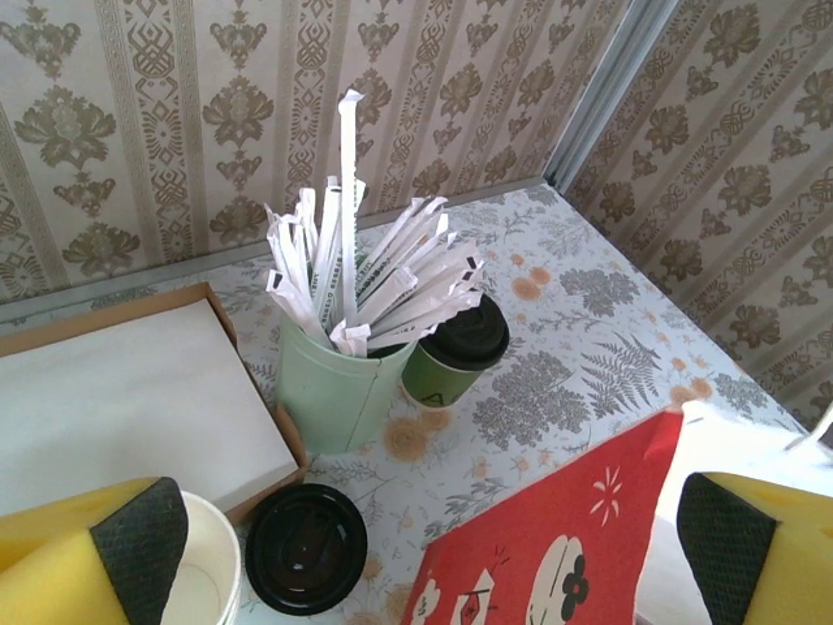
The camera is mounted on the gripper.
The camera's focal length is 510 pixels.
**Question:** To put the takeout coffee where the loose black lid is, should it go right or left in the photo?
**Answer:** left

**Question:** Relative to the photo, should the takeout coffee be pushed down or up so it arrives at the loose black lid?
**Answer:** down

